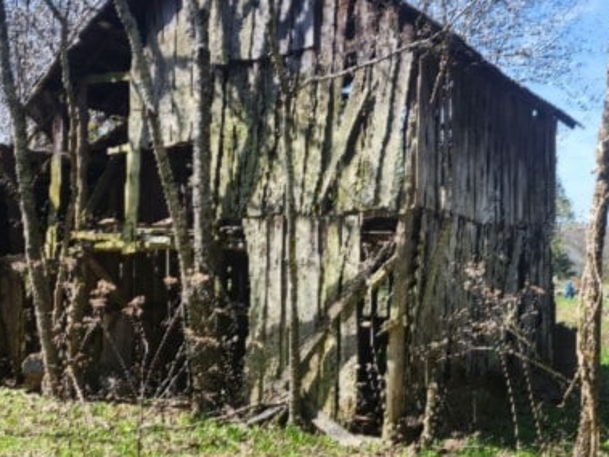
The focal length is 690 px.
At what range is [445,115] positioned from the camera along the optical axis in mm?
9847

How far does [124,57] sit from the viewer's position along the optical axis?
43.1 feet

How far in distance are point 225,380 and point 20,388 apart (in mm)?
4091

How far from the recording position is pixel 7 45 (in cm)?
1017

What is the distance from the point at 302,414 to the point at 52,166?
683cm

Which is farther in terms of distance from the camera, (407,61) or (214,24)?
(214,24)

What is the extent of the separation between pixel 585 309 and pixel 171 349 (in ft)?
36.8

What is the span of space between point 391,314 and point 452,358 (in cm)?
147

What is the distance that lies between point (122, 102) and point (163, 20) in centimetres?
315

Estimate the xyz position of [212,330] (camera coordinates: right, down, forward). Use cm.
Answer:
(-128, 143, 960)

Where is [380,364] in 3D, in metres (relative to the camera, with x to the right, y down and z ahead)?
(1.11, 2.00, 10.16)

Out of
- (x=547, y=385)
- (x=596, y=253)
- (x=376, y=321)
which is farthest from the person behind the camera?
(x=547, y=385)

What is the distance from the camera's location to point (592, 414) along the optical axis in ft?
10.3

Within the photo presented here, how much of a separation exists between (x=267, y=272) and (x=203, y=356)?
1500 millimetres

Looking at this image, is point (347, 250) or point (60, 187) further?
point (60, 187)

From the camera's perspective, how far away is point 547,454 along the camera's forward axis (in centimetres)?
764

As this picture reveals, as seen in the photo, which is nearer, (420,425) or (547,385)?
(420,425)

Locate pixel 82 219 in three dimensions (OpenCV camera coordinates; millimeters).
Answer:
(-3797, -150, 11736)

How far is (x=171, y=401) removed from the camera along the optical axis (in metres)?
10.1

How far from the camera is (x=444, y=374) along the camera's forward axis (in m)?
9.95

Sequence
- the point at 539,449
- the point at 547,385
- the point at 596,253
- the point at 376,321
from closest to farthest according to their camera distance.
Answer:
the point at 596,253, the point at 539,449, the point at 376,321, the point at 547,385

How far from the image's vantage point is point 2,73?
9979 millimetres

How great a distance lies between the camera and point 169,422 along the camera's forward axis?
9.43 meters
